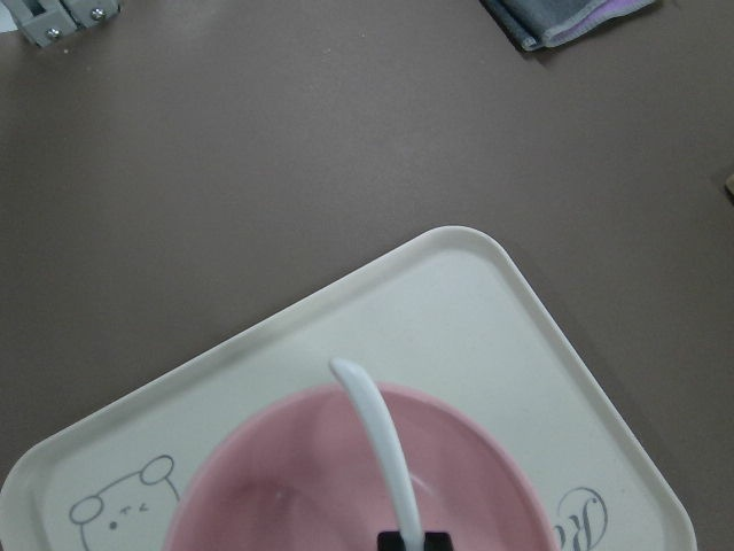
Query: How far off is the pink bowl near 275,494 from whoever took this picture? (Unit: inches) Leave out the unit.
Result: 10
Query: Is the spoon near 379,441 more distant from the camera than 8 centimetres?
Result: Yes.
